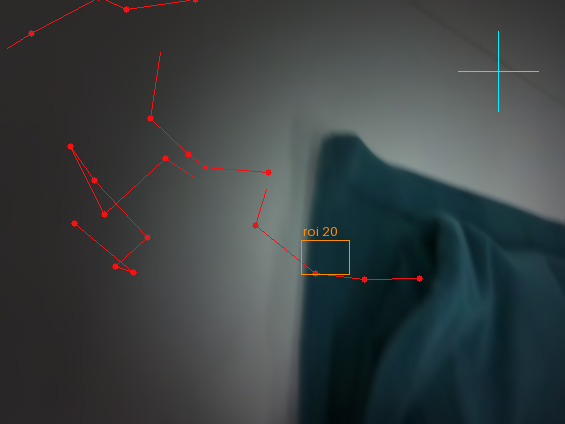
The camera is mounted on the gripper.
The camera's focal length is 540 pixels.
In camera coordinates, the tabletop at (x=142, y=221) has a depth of 7.5 inches.
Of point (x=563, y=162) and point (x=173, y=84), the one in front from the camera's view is point (x=173, y=84).
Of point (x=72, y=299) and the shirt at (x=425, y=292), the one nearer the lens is point (x=72, y=299).
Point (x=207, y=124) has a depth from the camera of 8.5 inches.
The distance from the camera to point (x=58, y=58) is 7.7 inches.
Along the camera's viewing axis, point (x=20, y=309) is 6.5 inches out.
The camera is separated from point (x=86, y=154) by 7.4 inches.
